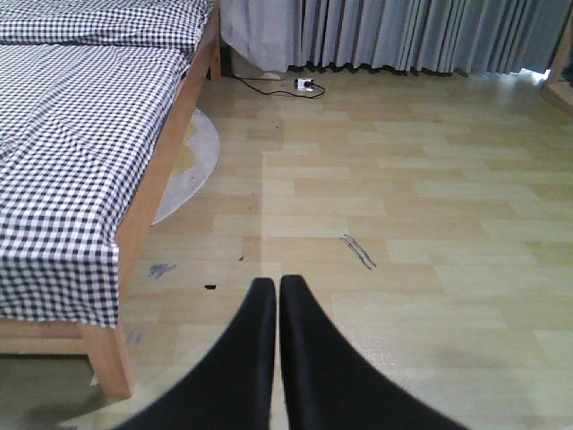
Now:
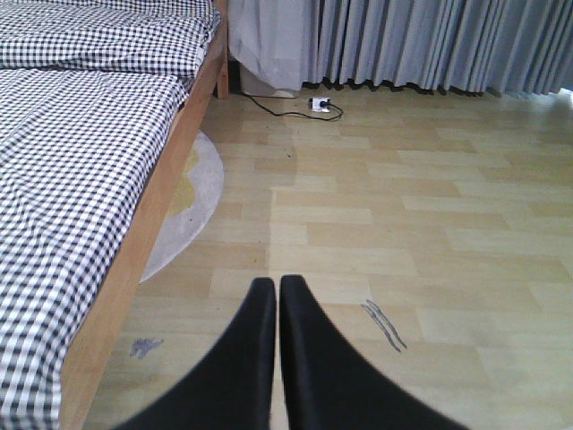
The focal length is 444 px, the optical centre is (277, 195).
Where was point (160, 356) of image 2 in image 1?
[174, 275]
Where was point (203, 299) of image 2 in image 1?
[207, 235]
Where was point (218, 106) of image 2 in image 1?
[211, 87]
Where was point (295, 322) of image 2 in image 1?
on the gripper
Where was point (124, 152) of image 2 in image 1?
[142, 103]
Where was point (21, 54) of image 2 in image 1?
[44, 31]
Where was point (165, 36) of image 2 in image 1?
[168, 15]
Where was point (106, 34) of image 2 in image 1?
[118, 14]
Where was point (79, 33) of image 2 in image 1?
[94, 13]
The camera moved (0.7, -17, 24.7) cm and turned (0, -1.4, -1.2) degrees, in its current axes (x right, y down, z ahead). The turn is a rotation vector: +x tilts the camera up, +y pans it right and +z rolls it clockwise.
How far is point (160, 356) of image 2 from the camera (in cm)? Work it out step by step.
In image 1: (174, 275)
Lens distortion: small
Without the rotation = (174, 275) rotated by (0, 1.4, 1.2) degrees = (184, 273)
Disparity in y = 273 - 356 = -83 px
Pixels from centre = 273 - 195 = 78 px
Depth = (focal length * move down - pixels from centre * move ahead) / disparity = (444 * (-17) - 78 * 24.7) / (-83) = (-7548 - 1926.6) / (-83) = -9474.6 / (-83) = 114.2 cm
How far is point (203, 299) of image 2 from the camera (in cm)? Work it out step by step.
In image 1: (207, 235)
Lens distortion: small
Without the rotation = (207, 235) rotated by (0, 1.4, 1.2) degrees = (217, 234)
Disparity in y = 234 - 299 = -65 px
Pixels from centre = 234 - 195 = 39 px
Depth = (focal length * move down - pixels from centre * move ahead) / disparity = (444 * (-17) - 39 * 24.7) / (-65) = (-7548 - 963.3) / (-65) = -8511.3 / (-65) = 130.9 cm
